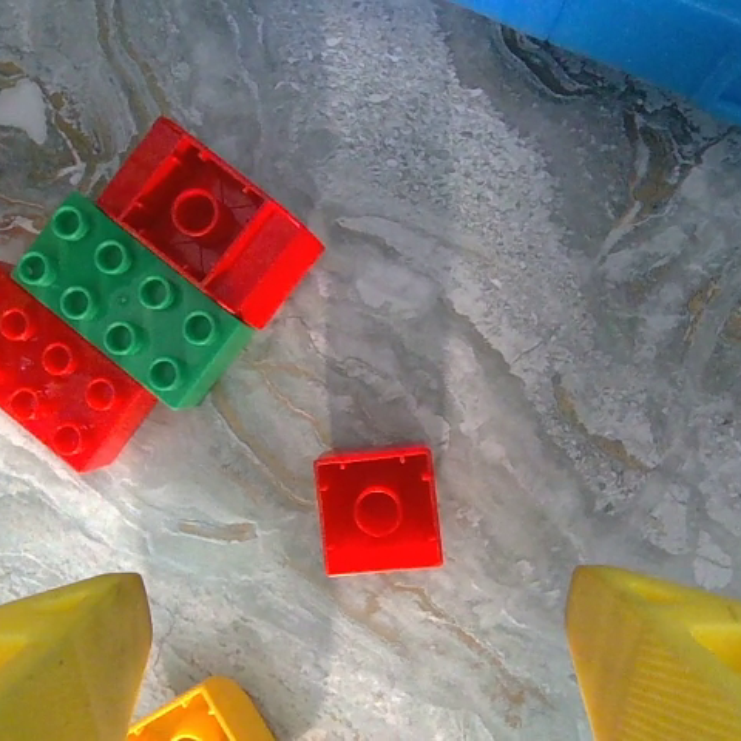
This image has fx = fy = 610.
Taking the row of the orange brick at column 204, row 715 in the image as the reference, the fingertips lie above it.
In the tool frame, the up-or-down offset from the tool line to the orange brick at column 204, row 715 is 87 millimetres down.
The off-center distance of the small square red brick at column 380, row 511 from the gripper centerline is 7 millimetres to the right.
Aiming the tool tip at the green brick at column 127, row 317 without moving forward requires 64 millimetres to the left and 13 millimetres up.
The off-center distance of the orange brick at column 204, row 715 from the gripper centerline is 42 millimetres to the left.
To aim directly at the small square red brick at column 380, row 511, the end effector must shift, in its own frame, down.
